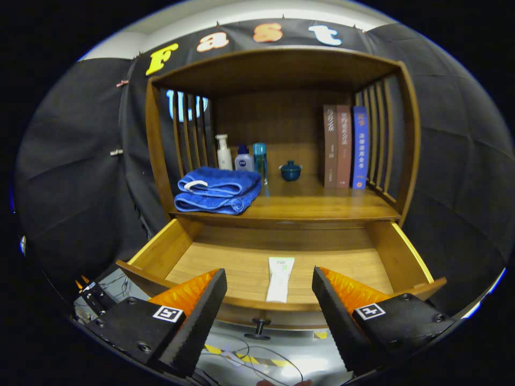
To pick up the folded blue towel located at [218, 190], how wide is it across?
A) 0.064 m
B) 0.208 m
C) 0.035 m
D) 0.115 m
B) 0.208 m

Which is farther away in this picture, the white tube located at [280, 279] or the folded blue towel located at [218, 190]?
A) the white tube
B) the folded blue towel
B) the folded blue towel

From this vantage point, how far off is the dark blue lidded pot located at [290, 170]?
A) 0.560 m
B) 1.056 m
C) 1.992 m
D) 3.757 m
A) 0.560 m

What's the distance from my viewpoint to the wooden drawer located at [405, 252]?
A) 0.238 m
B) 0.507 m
A) 0.238 m

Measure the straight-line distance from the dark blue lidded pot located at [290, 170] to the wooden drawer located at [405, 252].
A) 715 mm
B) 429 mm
B) 429 mm

